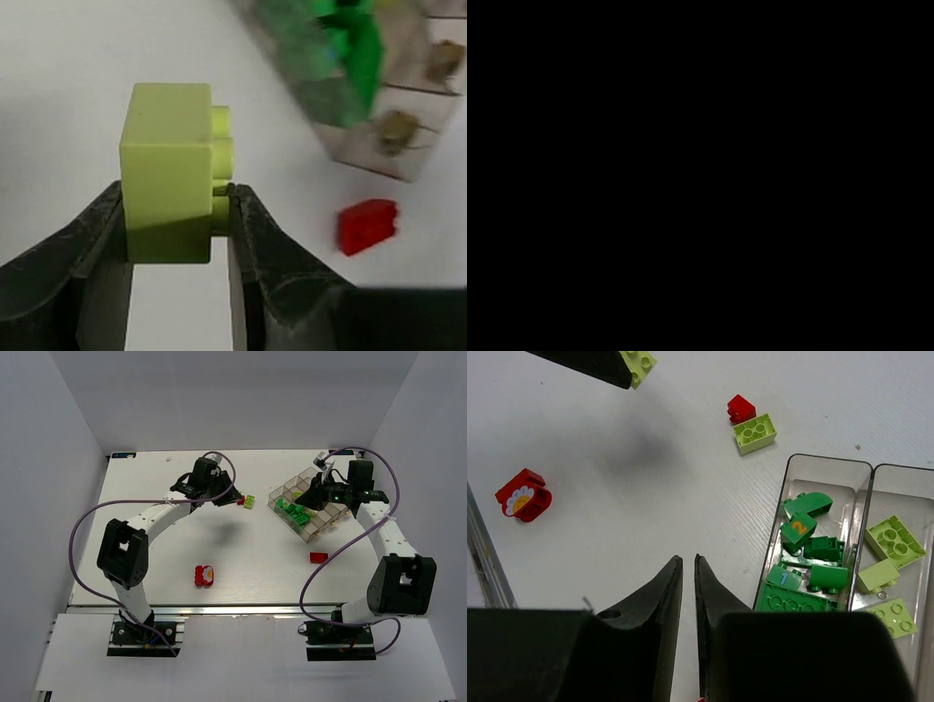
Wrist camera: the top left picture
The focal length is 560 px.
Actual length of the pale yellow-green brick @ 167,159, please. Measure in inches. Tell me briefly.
The maximum extent of the pale yellow-green brick @ 167,159 is roughly 1.7 in.

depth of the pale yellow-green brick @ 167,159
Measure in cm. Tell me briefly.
The pale yellow-green brick @ 167,159 lies at roughly 12.1 cm from the camera.

